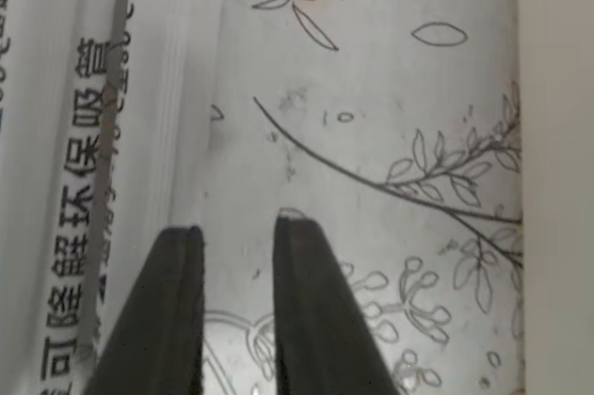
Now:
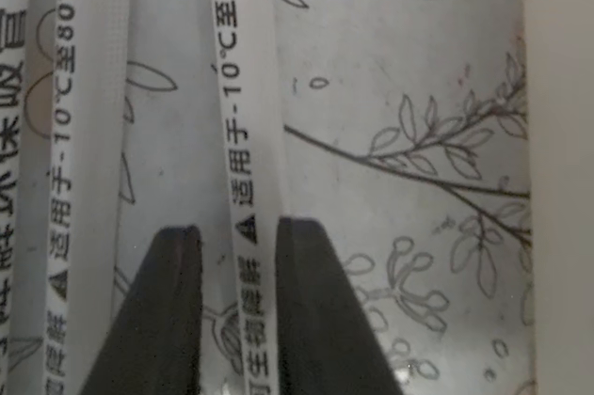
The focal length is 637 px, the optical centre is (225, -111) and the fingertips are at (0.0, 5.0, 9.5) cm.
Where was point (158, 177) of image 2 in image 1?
[203, 197]
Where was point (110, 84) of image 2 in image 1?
[170, 112]
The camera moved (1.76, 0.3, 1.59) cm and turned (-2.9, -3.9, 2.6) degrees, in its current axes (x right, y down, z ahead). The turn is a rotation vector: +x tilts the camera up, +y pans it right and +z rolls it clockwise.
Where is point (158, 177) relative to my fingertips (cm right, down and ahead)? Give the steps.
Same point in image 1: (203, 197)
Lens distortion: small
Corrected for the turn = (203, 197) rotated by (2.9, 3.9, -2.6) degrees = (259, 158)
Parallax in x = 259 - 158 = 101 px
Pixels from centre = 259 - 225 = 34 px
Depth = (focal length * move right - pixels from centre * move ahead) / parallax = (637 * 1.76 - 34 * 1.59) / 101 = (1121.12 - 54.06) / 101 = 1067.06 / 101 = 10.6 cm
Right of the camera: about -1.1 cm
Down from the camera: about 4.5 cm
From the fingertips = (right, down, depth) - fingertips = (-1.1, 4.5, 10.6) - (0.0, 5.0, 9.5) = (-1.1, -0.5, 1.1) cm
Between the fingers? maybe
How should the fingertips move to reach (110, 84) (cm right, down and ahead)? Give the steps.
Same point in image 1: (170, 112)
Lens distortion: small
Corrected for the turn = (170, 112) rotated by (2.9, 3.9, -2.6) degrees = (223, 77)
Parallax in x = 223 - 110 = 113 px
Pixels from centre = 223 - 225 = -2 px
Depth = (focal length * move right - pixels from centre * move ahead) / parallax = (637 * 1.76 - (-2) * 1.59) / 113 = (1121.12 - (-3.18)) / 113 = 1124.3 / 113 = 9.9 cm
Right of the camera: about -1.8 cm
Down from the camera: about 2.8 cm
From the fingertips = (right, down, depth) - fingertips = (-1.8, 2.8, 9.9) - (0.0, 5.0, 9.5) = (-1.8, -2.2, 0.4) cm
Between the fingers? maybe
